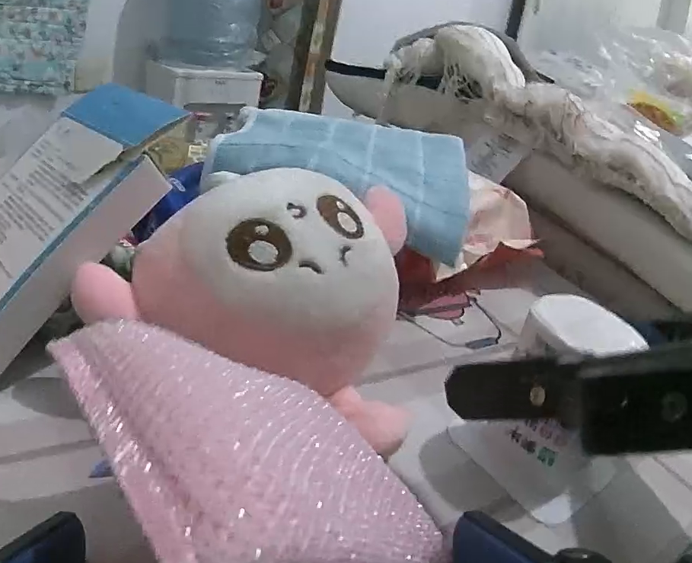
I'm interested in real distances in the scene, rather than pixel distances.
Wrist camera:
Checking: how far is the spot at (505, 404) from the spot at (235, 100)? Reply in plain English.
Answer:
The direct distance between the spot at (505, 404) and the spot at (235, 100) works out to 1482 millimeters.
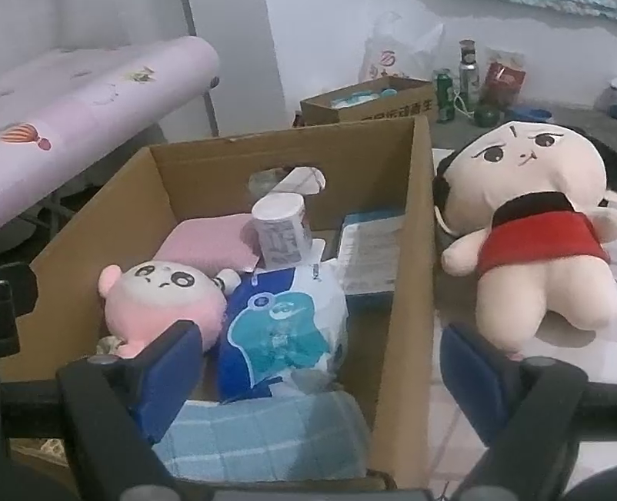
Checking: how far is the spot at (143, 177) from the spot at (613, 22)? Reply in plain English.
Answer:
The direct distance between the spot at (143, 177) and the spot at (613, 22) works out to 1511 millimeters.
